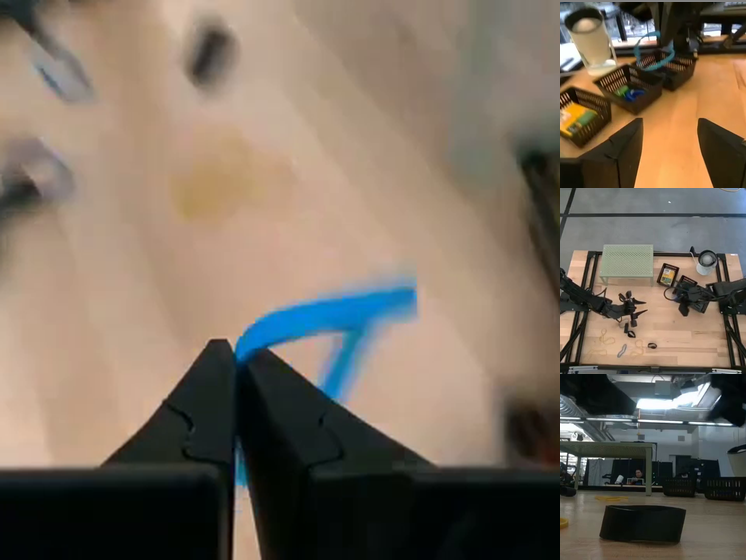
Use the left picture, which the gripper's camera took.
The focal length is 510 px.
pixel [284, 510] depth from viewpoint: 7 centimeters
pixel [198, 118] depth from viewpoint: 38 centimeters
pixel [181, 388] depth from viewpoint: 8 centimeters
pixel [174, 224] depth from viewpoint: 34 centimeters
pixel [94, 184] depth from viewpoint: 37 centimeters
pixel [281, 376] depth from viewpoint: 9 centimeters
